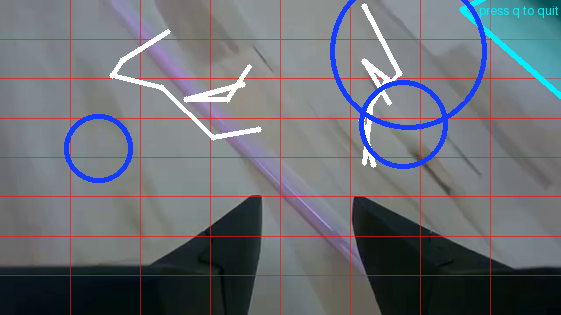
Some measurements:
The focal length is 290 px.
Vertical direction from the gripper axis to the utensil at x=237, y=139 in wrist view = up
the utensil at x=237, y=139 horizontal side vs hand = left
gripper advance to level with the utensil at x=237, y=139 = 4 cm
